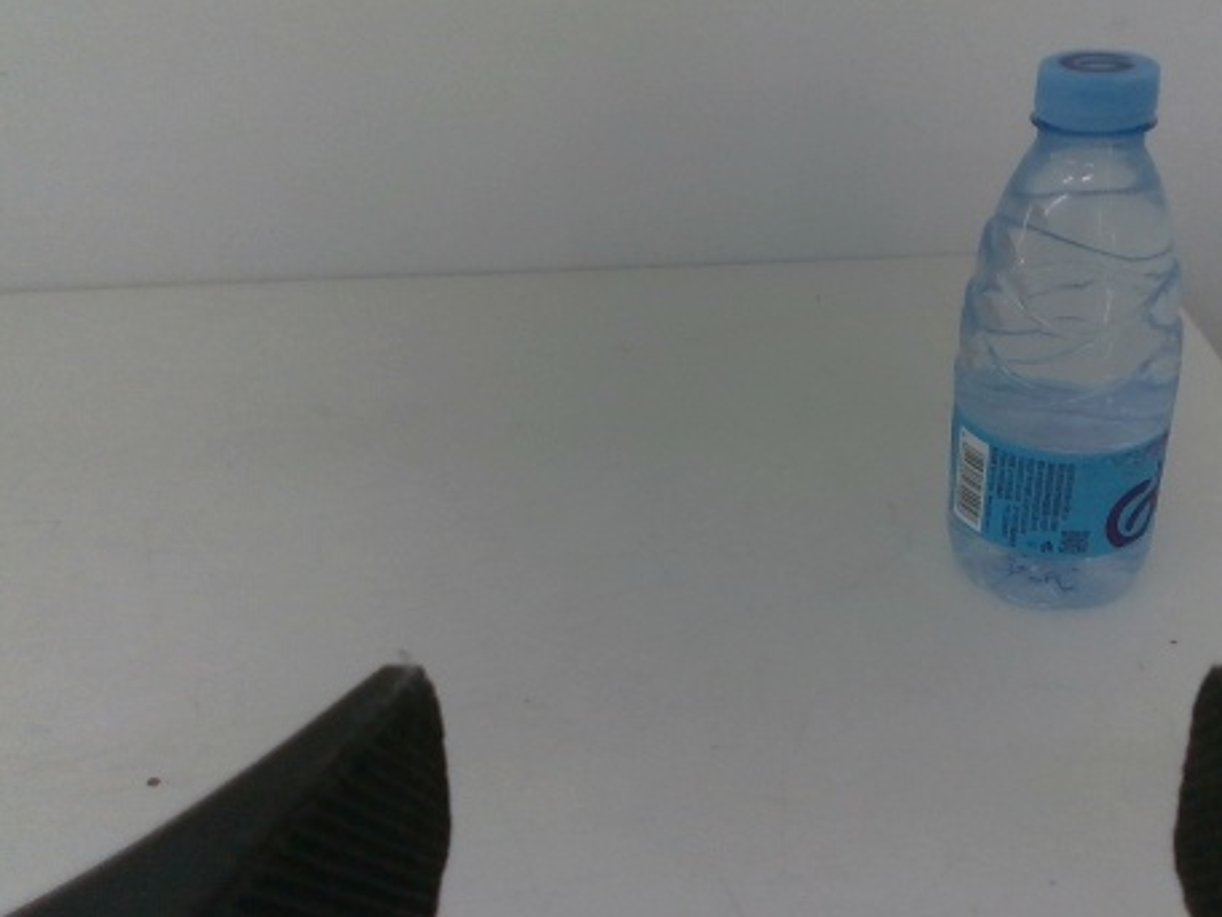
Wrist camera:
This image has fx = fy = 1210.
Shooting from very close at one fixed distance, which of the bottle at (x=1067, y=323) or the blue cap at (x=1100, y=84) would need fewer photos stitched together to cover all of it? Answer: the blue cap
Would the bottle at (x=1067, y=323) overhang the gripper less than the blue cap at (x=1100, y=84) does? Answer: no
